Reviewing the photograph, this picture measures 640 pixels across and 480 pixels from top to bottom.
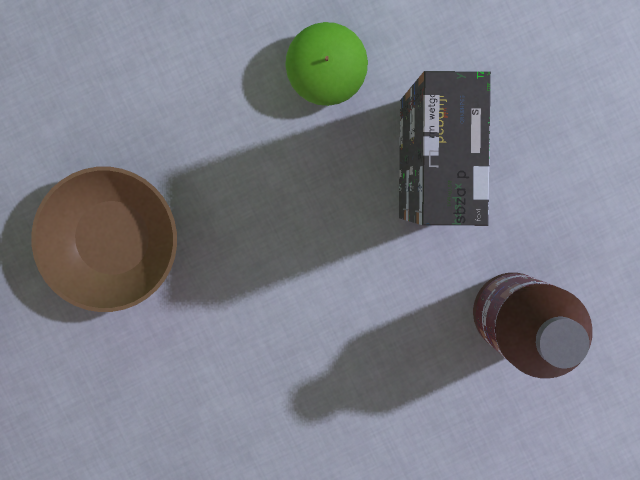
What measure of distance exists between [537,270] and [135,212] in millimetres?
311

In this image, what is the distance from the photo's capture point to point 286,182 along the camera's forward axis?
84.8 cm

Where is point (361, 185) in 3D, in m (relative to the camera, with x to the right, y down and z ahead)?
(0.032, -0.042, 0.848)

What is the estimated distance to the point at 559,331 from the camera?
26.33 inches

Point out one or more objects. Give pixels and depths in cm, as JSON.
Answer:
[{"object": "box", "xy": [445, 149], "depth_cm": 64.9}]

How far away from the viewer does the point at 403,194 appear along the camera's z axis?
80.1 cm

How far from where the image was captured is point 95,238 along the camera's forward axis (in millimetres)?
846

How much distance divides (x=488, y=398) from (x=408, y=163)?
8.31 inches

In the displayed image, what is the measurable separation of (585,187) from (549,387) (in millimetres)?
156

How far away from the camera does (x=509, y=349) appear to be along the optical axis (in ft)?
2.356

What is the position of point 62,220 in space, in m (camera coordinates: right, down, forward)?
(-0.194, -0.015, 0.837)

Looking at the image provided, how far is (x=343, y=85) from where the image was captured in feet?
2.613

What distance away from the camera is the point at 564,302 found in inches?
27.87

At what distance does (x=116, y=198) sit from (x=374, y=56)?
22.4 cm

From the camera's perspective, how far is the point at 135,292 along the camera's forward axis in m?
0.831
